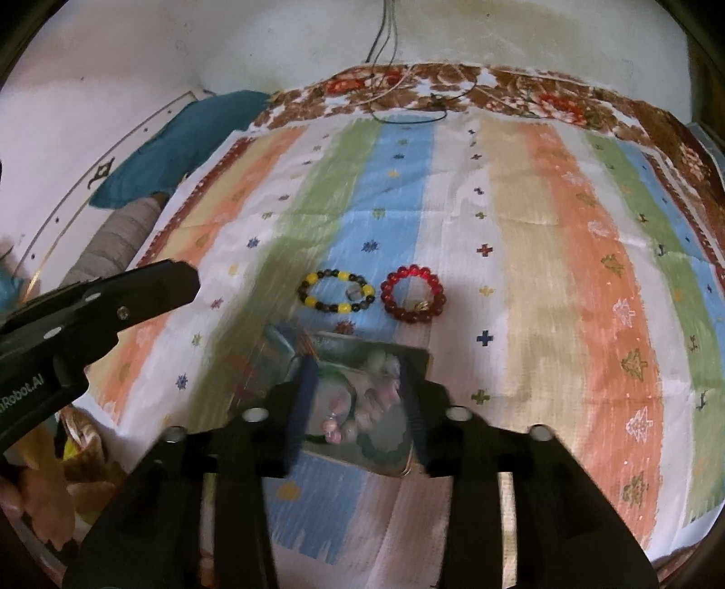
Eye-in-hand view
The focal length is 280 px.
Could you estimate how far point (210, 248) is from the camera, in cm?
It's 42.2 cm away.
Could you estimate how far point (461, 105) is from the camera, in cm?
It's 56.4 cm away.
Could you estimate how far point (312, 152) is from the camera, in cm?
It's 54.4 cm away.
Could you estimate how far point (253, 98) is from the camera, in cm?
It's 76.8 cm away.
